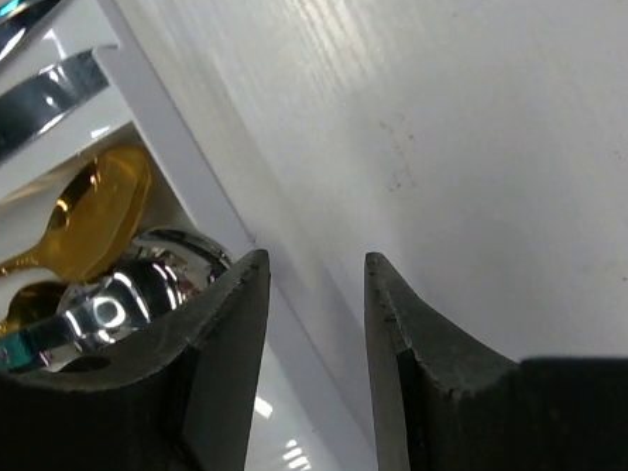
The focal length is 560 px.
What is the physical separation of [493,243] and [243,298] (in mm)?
116

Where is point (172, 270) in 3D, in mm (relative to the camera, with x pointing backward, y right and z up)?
(-178, -45, -11)

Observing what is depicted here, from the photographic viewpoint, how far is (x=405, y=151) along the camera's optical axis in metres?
0.199

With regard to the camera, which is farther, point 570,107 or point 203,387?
point 570,107

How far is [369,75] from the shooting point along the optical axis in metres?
0.193

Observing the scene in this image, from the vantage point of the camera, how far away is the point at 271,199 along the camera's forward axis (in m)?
0.209

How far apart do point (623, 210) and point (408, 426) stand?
0.158 meters

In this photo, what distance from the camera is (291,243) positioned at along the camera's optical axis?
21.3 centimetres

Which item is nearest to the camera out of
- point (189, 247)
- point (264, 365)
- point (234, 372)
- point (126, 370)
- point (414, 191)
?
point (126, 370)

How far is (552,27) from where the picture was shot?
0.595ft

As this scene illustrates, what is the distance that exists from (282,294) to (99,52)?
0.354 ft

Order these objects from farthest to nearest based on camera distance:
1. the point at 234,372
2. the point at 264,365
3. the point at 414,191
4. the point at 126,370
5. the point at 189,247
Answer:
the point at 264,365
the point at 414,191
the point at 189,247
the point at 234,372
the point at 126,370

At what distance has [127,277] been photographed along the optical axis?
0.183 m

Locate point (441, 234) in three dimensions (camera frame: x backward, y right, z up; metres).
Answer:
(-0.205, 0.047, 0.000)

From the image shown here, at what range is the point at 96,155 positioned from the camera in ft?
0.641

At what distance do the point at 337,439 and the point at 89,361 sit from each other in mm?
169

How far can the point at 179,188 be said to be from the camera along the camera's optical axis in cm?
17.8

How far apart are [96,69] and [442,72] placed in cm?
12.6

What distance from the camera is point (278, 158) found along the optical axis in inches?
8.08

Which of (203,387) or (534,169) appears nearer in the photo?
(203,387)

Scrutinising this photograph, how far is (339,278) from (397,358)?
0.131m

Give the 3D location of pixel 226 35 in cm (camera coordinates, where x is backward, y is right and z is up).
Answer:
(-19.6, -3.2, 7.2)

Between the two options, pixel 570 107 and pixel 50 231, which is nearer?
pixel 570 107
